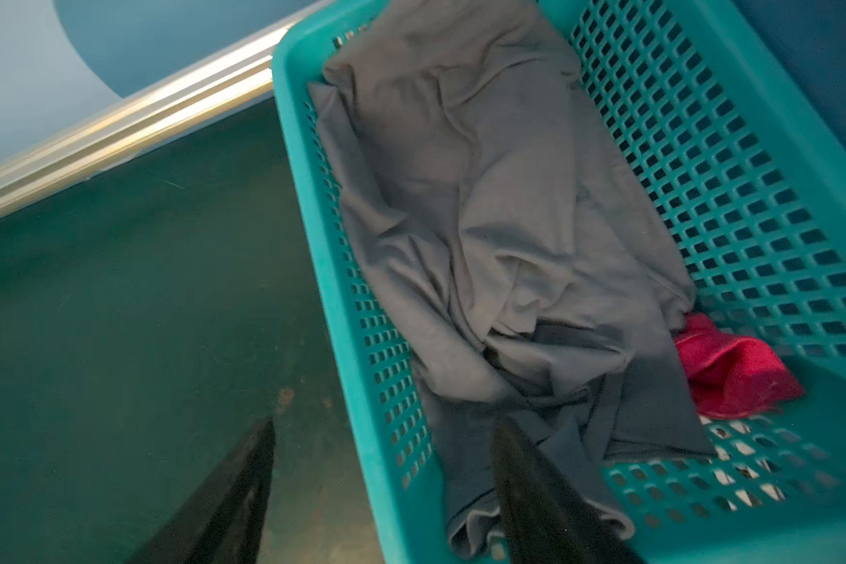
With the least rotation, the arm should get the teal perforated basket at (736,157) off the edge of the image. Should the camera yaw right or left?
left

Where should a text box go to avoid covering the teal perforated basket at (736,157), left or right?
left

